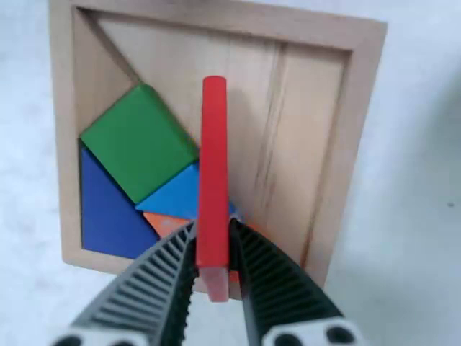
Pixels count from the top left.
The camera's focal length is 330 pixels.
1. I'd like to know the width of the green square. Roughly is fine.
36 millimetres.
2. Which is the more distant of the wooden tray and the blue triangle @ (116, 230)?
The blue triangle.
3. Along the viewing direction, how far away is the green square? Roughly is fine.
132 millimetres.
